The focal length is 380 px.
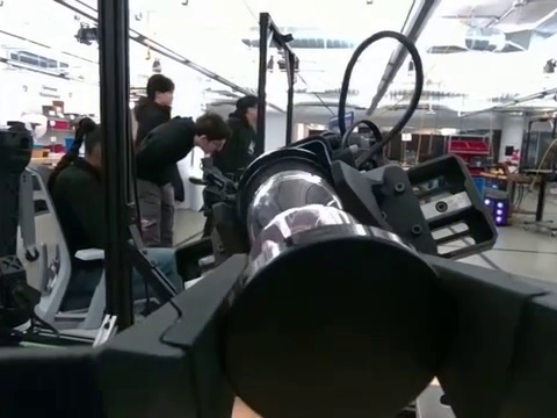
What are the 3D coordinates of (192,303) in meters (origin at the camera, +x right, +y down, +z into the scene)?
(-0.017, 0.018, 0.074)

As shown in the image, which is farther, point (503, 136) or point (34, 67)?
point (503, 136)

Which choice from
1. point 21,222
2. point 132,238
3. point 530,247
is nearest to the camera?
point 132,238

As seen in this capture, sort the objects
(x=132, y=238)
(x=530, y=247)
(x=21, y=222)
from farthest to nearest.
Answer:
(x=530, y=247)
(x=21, y=222)
(x=132, y=238)

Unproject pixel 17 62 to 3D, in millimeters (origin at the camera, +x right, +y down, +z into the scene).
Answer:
(-3219, -1818, 4775)

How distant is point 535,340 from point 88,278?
1.78 meters

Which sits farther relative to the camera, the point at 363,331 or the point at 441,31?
the point at 441,31

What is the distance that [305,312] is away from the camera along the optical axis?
0.07 meters

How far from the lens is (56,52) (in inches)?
190.59

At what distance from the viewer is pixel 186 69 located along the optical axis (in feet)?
17.08

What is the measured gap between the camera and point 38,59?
190.30 inches

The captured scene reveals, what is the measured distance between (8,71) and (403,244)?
600.0cm

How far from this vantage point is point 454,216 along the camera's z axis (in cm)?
20.1

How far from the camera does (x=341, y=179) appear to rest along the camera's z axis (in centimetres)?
13.8

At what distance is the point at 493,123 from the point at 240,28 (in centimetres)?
381.2

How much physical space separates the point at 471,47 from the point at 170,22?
3.98 metres

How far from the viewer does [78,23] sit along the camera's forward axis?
15.573 feet

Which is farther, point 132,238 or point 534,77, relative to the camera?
point 534,77

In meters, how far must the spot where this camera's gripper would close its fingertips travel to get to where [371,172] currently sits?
0.10

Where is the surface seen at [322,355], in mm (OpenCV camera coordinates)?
(9, 29, 73)

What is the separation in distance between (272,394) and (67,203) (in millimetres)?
1661

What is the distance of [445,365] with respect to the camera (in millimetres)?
79

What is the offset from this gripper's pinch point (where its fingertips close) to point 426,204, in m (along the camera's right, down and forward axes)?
(0.065, -0.020, 0.094)

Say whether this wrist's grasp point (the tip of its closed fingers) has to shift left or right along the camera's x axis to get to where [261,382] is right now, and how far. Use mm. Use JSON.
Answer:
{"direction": "left", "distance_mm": 19}

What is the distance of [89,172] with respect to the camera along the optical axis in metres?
1.52

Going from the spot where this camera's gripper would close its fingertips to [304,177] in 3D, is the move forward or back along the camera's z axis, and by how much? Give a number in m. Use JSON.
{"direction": "forward", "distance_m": 0.035}

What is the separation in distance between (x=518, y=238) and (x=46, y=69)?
649.0 cm
